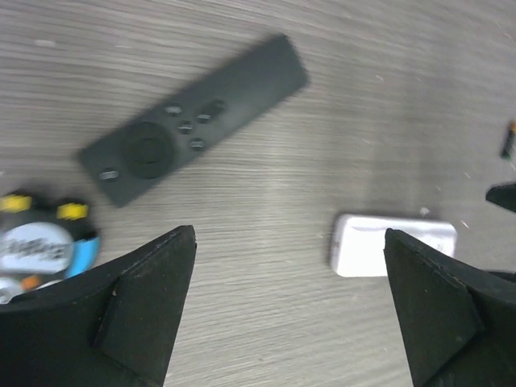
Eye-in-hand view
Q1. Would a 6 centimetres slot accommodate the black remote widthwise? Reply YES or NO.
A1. YES

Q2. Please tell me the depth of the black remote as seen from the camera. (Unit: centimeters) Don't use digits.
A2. Nineteen centimetres

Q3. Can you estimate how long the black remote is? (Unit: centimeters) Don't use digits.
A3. Fifteen centimetres

